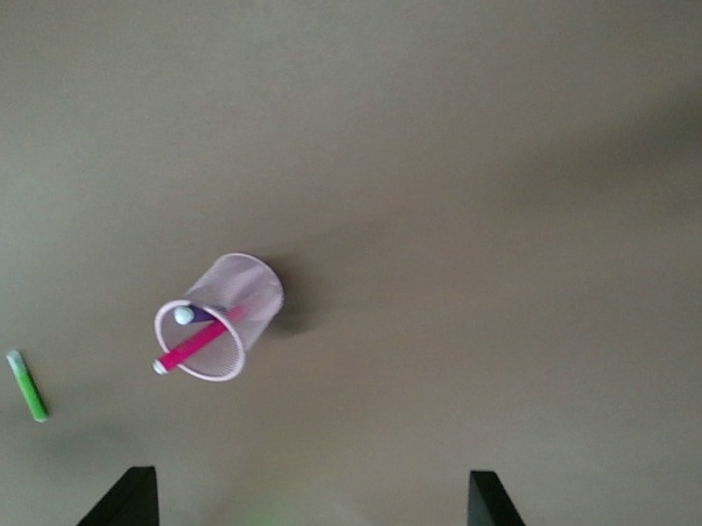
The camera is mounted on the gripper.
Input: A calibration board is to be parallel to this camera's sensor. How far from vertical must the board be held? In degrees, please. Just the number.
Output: 56
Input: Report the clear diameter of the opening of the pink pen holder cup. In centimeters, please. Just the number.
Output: 8
